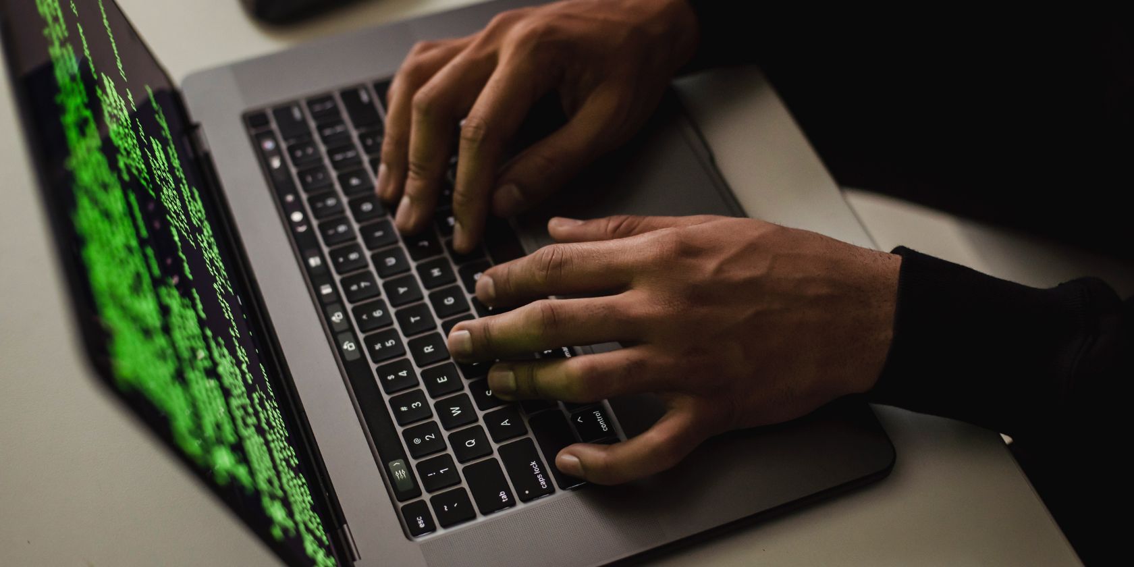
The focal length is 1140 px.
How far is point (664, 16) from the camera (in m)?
0.73
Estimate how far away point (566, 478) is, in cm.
57.6
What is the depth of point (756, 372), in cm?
59.1
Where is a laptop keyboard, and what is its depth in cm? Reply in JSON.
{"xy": [410, 322], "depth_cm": 62.6}
